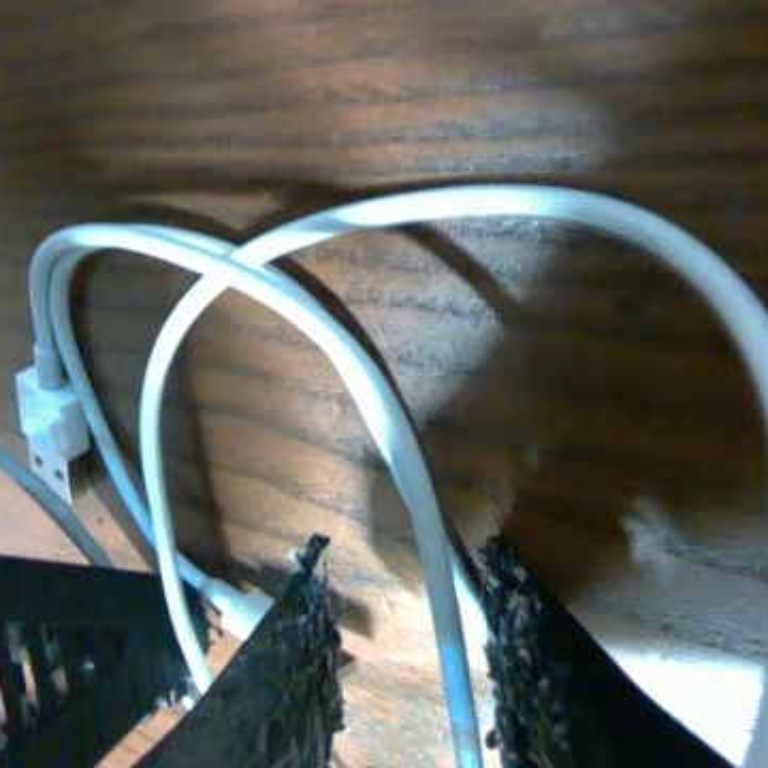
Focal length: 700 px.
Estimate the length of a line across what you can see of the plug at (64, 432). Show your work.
Actual span ≈ 1.2 cm
Opposite edges: (28, 439), (87, 428)
Apparent span = √((87 − 28)² + (439 − 428)²) = 60 px
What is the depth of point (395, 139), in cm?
7.6
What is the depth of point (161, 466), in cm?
12.3
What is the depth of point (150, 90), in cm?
9.1
